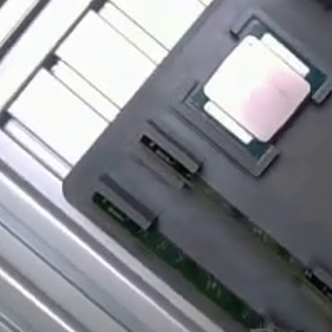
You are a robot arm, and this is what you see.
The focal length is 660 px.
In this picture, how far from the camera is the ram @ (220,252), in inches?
approx. 13.3 inches
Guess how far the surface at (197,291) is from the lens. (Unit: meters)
approx. 0.347 meters
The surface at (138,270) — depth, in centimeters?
approx. 35.2 centimeters
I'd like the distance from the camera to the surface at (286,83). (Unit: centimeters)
approx. 31.8 centimeters
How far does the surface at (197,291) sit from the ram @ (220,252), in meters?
approx. 0.026 meters
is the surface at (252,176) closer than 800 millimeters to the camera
yep
